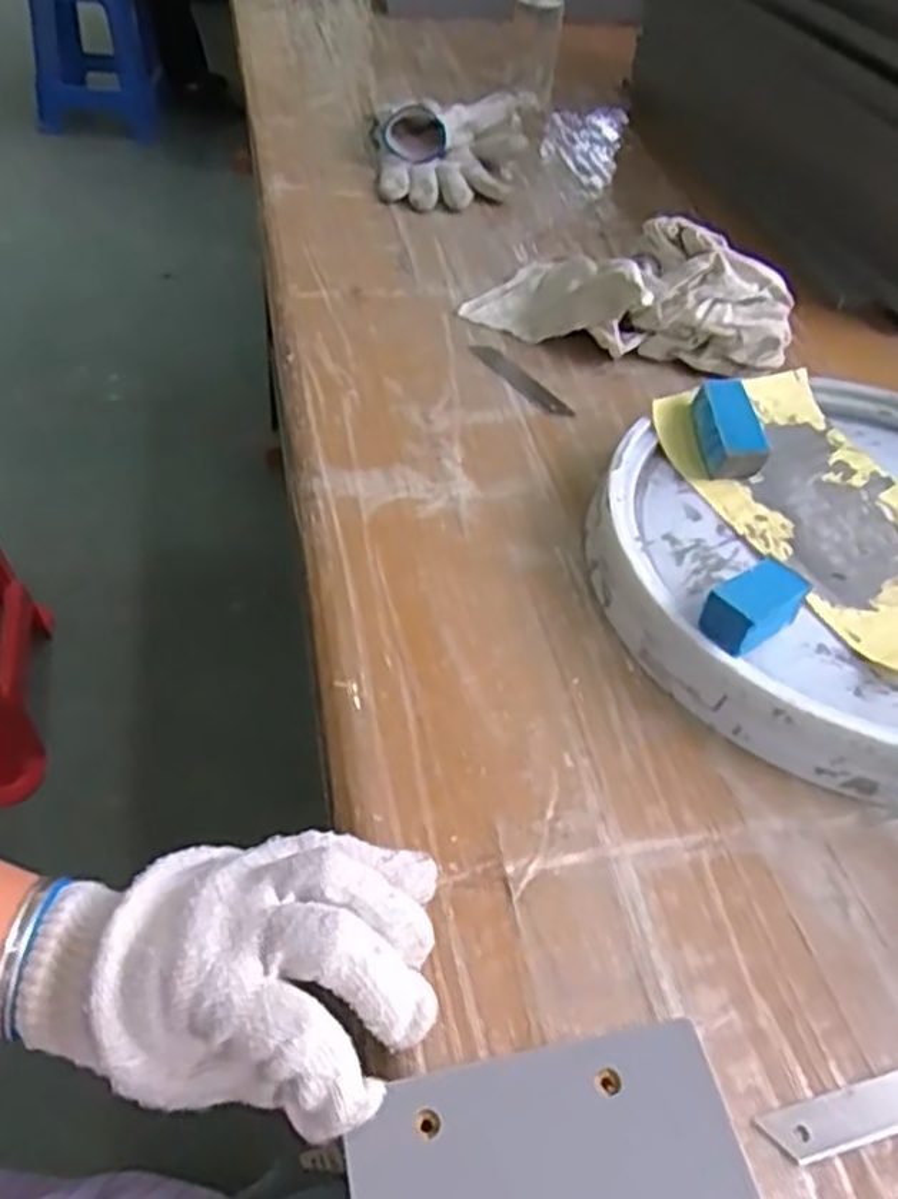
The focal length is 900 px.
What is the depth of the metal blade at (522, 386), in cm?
63.3
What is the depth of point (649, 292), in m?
0.63
